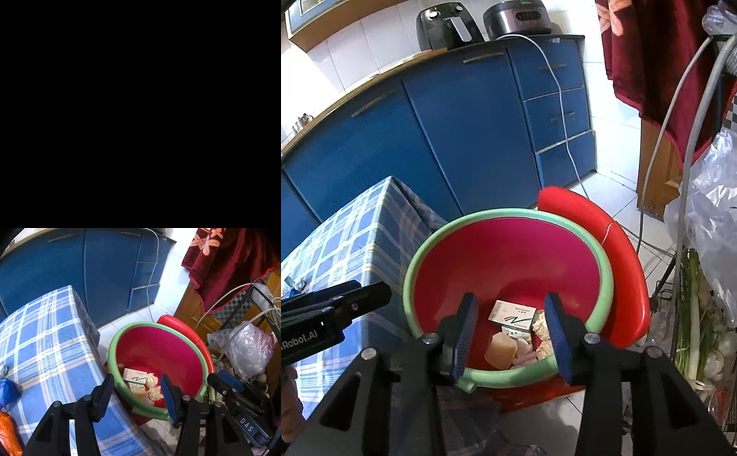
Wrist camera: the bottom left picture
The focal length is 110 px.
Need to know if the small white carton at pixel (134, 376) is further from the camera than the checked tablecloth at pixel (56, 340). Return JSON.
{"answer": true}
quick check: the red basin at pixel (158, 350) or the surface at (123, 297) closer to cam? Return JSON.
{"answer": "red basin at pixel (158, 350)"}
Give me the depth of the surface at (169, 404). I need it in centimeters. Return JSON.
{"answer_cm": 8.1}
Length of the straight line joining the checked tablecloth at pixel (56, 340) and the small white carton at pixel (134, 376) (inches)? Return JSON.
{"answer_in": 12.3}
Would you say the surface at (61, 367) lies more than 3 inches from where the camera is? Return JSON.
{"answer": true}
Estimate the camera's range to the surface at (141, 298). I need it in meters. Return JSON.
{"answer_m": 0.989}
